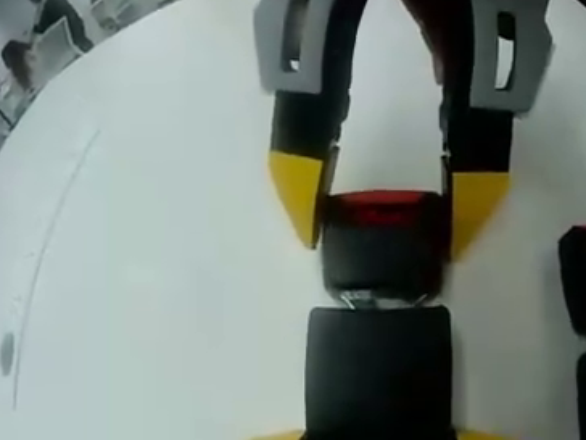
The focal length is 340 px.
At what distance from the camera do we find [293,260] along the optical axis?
16.1 cm

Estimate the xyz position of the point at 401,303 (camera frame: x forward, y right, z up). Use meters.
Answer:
(0.123, 0.041, -0.032)

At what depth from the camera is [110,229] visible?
0.221 metres

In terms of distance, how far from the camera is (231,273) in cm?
16.8

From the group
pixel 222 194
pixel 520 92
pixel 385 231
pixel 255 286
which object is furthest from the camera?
pixel 222 194

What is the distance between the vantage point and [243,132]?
0.226m

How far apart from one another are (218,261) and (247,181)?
2.02 inches

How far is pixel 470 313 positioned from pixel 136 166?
0.250 metres

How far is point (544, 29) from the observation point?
2.95 inches

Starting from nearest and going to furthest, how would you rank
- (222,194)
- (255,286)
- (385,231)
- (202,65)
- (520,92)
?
1. (520,92)
2. (385,231)
3. (255,286)
4. (222,194)
5. (202,65)

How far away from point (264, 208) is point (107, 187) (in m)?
0.156

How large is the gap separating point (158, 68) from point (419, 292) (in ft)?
1.244

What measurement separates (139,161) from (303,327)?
0.193 m

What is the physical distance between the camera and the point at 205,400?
136 millimetres

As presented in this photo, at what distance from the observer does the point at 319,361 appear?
0.331 feet

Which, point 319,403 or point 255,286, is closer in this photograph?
point 319,403

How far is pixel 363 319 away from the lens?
103 mm

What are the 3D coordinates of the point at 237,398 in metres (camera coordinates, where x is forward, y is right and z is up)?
(0.133, -0.028, -0.076)

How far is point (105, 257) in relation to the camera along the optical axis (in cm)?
20.8

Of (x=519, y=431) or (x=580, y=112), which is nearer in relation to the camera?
(x=519, y=431)

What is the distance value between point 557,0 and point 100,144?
54.4 cm

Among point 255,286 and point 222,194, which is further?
point 222,194

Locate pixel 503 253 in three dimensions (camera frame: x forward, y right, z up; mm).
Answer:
(132, 94, -14)
